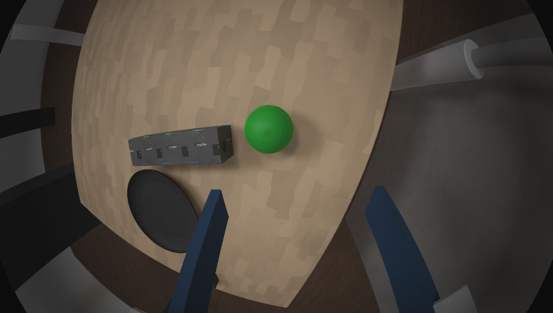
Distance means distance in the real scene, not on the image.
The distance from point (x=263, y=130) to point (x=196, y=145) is 4.0 inches.
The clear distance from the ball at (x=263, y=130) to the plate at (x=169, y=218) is 6.5 inches.
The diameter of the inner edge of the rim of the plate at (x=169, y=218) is 8.1 inches.
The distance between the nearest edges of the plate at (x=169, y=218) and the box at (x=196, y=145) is 0.6 inches.
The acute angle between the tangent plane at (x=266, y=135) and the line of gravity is 81°.
